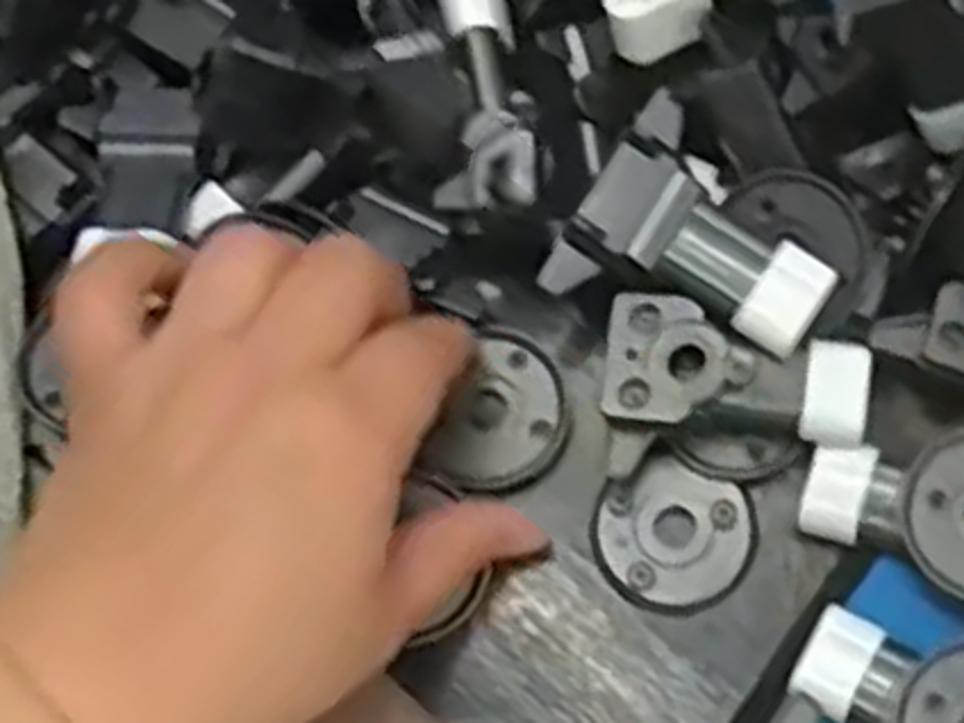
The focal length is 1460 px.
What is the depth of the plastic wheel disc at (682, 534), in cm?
37.2
